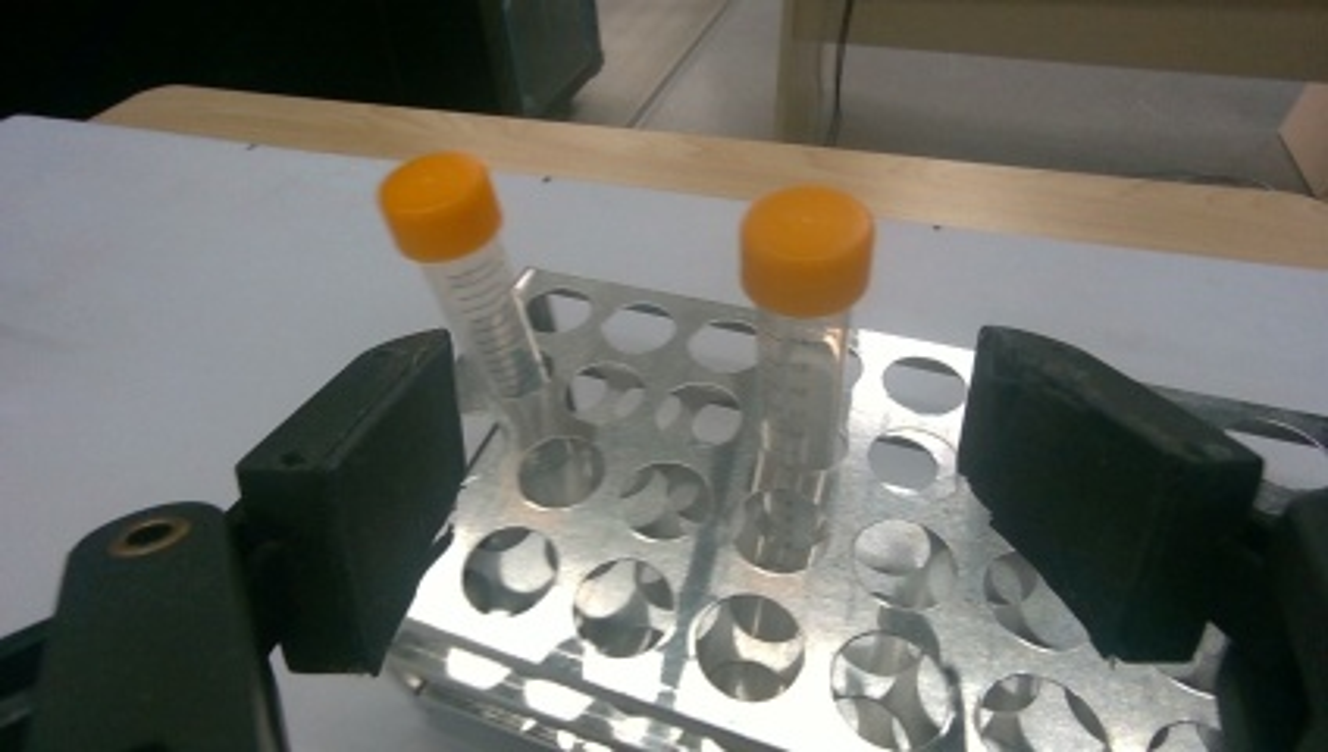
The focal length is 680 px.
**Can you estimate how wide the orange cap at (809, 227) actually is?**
19 mm

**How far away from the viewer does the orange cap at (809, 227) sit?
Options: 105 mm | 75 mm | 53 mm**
105 mm

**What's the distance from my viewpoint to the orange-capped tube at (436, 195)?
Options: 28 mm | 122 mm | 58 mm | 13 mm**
122 mm

